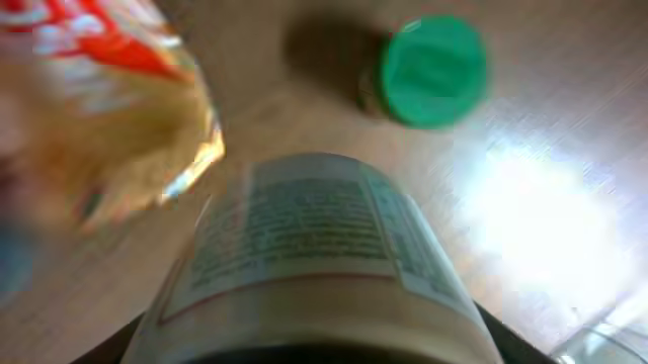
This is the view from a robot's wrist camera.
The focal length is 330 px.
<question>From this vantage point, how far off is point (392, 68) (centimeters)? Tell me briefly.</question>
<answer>Point (392, 68) lies at roughly 18.4 cm from the camera.</answer>
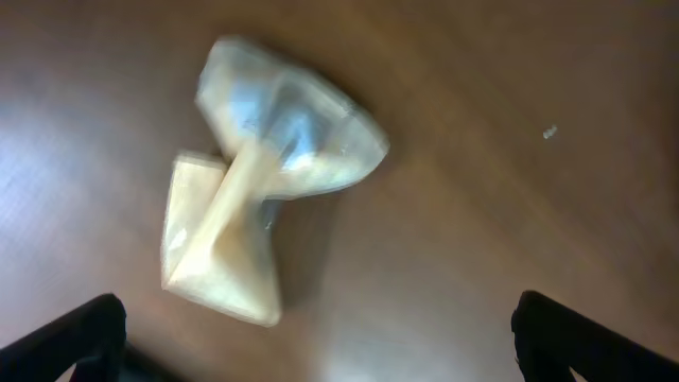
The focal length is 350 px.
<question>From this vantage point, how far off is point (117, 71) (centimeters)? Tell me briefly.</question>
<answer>Point (117, 71) lies at roughly 24.4 cm from the camera.</answer>
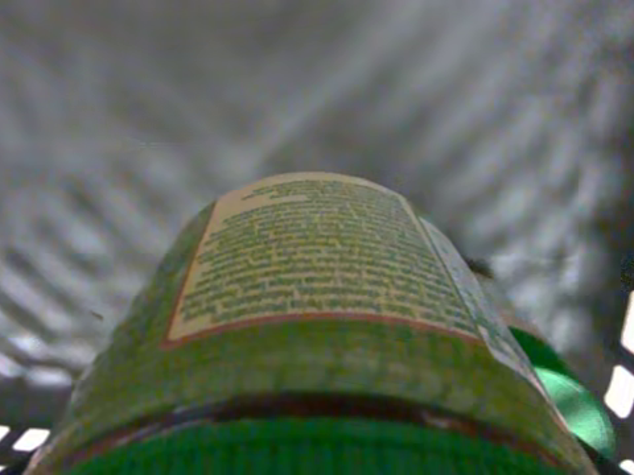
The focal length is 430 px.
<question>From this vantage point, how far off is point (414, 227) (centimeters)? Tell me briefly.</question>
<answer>Point (414, 227) lies at roughly 9.7 cm from the camera.</answer>
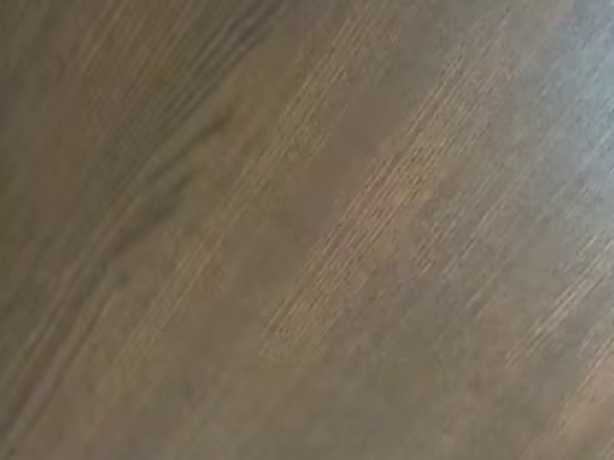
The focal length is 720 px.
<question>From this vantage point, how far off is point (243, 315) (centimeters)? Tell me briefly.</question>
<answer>Point (243, 315) lies at roughly 35.7 cm from the camera.</answer>
